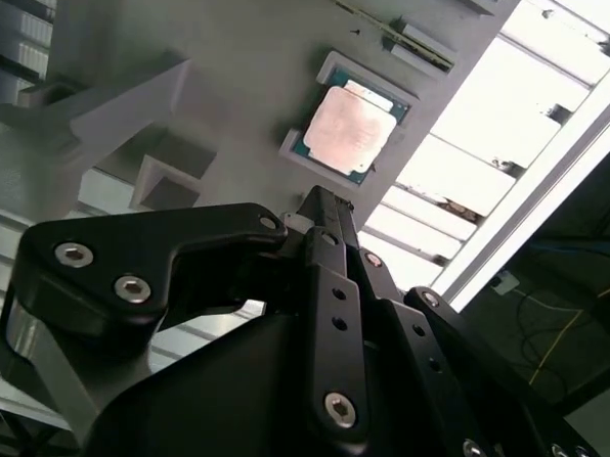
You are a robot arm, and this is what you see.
### I'd like the distance from the camera to the surface at <178, 338>.
[A] 336.1 centimeters [B] 75.1 centimeters [C] 35.5 centimeters [D] 158.9 centimeters
[C]

### Let me check the distance from the surface at <1, 96> to the surface at <27, 425>.
[A] 95.2 centimeters [B] 197.1 centimeters [C] 408.3 centimeters
[B]

### Need depth of the surface at <124, 65> from the camera.
[A] 37.6 centimeters [B] 14.2 centimeters [C] 61.2 centimeters [D] 23.1 centimeters
[D]

### How far does the surface at <178, 338> sit from the surface at <295, 66>?
[A] 12.4 centimeters [B] 17.7 centimeters [C] 25.1 centimeters [D] 35.7 centimeters
[C]

### Find the distance between the surface at <317, 104> and the camera.
[A] 9.4 centimeters [B] 22.8 centimeters [C] 6.1 centimeters [D] 14.6 centimeters
[B]

### Which is nearest the camera out of the surface at <27, 425> and the surface at <329, 261>?
[A] the surface at <27, 425> [B] the surface at <329, 261>
[B]

### Give me the depth of the surface at <1, 96>.
[A] 36.7 centimeters [B] 53.9 centimeters [C] 25.0 centimeters
[C]

### camera to the surface at <295, 66> distance pls
[A] 39.1 centimeters [B] 22.8 centimeters
[B]

